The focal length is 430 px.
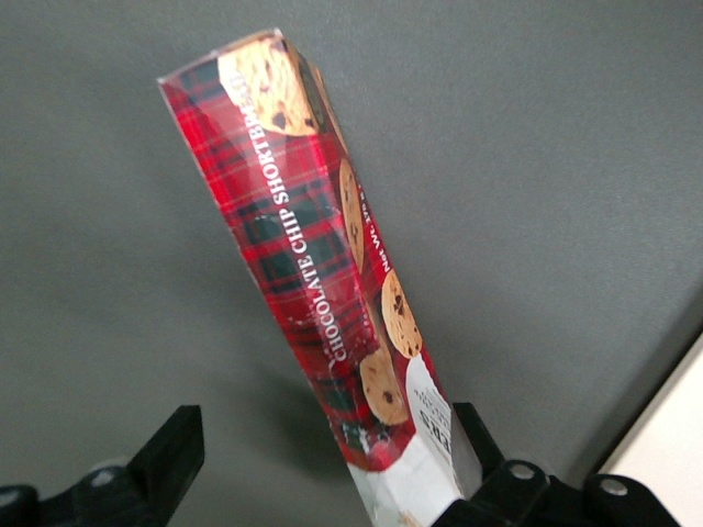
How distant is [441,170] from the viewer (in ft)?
0.696

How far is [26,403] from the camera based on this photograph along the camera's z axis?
241mm

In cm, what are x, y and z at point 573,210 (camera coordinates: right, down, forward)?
(11.3, -3.0, 21.8)

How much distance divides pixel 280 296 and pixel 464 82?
14.1 centimetres

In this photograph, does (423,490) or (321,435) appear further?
(321,435)

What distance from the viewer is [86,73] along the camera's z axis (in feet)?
0.652

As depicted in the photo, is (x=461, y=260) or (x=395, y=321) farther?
(x=461, y=260)

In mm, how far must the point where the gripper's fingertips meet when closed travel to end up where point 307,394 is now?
82

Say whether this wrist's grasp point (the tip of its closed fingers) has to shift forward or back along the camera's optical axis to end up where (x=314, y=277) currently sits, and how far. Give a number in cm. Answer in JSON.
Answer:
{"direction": "back", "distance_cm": 3.2}

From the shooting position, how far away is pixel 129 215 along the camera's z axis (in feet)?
0.707

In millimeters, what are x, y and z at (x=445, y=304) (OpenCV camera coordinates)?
(49, 19, 230)

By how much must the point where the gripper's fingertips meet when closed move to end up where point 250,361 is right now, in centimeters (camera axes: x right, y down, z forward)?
(-4.6, -0.1, 7.3)

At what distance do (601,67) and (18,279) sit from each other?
312 mm

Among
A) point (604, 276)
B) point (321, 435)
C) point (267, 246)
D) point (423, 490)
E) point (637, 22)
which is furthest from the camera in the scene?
point (321, 435)

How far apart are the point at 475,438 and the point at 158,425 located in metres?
0.198

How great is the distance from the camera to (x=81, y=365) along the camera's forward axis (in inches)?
9.27

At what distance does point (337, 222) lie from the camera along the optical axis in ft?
0.438

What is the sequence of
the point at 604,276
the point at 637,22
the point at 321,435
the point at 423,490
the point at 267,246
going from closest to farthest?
the point at 267,246 → the point at 423,490 → the point at 637,22 → the point at 604,276 → the point at 321,435

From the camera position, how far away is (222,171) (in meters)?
0.124

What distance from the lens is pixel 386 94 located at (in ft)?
0.666

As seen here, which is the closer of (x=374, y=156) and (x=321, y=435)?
(x=374, y=156)

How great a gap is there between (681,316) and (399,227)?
165mm

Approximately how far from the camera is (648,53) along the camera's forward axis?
0.200 m

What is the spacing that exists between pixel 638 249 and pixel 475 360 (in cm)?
10.4

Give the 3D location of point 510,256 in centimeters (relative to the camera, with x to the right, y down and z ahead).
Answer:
(8.2, -0.7, 22.3)

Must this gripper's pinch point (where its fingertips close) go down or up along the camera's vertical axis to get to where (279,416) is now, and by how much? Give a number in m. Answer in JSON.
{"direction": "down", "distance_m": 0.033}

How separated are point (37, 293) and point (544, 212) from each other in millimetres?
269
